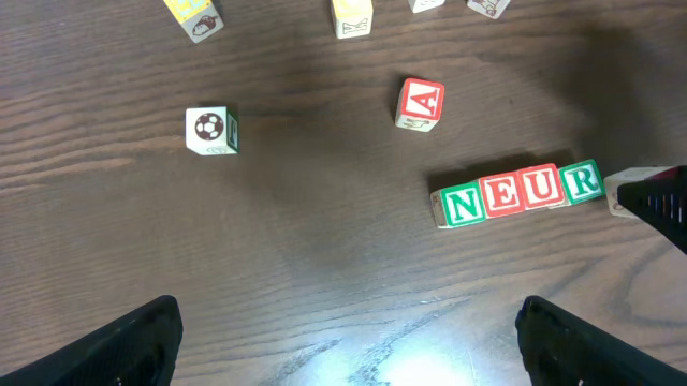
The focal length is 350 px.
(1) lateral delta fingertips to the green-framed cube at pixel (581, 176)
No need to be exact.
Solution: Measured sideways from the fingers, the position of the green-framed cube at pixel (581, 176) is 17 cm to the right.
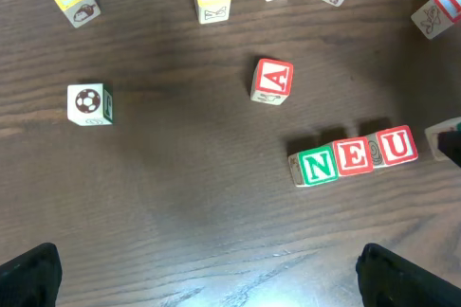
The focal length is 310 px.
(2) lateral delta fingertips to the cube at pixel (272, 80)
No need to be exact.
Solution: Measured sideways from the fingers, the position of the cube at pixel (272, 80) is 6 cm to the right.
